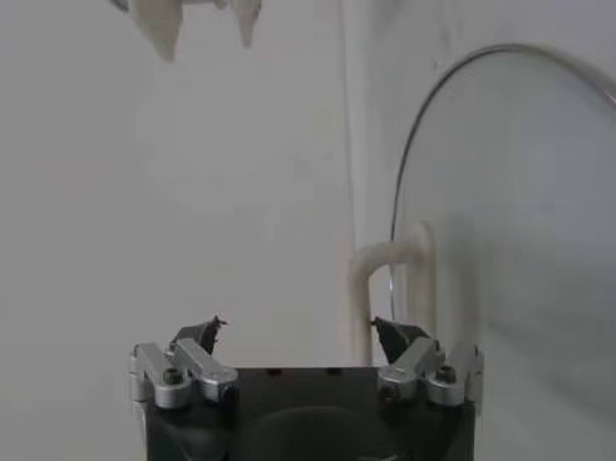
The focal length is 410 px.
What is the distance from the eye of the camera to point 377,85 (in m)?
0.42

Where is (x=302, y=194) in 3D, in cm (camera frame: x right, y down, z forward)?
(-0.8, -4.8, 56.2)

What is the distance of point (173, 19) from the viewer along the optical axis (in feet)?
0.93

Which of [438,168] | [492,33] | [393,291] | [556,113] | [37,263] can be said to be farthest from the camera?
[37,263]

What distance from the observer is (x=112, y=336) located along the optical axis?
1.711 feet

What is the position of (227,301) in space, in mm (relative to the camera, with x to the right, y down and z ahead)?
(-108, 95, 546)

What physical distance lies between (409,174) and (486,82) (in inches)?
4.72

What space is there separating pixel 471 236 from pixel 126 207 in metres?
0.44

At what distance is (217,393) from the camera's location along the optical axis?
0.480 ft

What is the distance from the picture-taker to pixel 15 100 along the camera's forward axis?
1.660 feet

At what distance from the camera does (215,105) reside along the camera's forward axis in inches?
21.45

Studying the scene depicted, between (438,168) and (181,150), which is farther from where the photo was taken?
(181,150)

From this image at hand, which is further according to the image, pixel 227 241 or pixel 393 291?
pixel 227 241

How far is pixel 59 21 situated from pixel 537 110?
1.907 feet

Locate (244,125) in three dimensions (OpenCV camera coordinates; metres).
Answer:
(-0.087, -0.141, 0.550)

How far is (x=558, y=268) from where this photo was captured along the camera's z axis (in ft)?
0.59

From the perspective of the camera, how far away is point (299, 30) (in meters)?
0.56

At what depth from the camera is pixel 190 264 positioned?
53.9 centimetres

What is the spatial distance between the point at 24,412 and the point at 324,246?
45.0cm

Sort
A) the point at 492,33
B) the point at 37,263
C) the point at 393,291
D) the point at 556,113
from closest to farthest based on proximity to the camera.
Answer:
1. the point at 556,113
2. the point at 492,33
3. the point at 393,291
4. the point at 37,263

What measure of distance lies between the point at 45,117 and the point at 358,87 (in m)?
0.40

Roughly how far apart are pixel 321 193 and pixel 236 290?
17.4 cm

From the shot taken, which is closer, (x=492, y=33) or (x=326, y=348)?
(x=492, y=33)
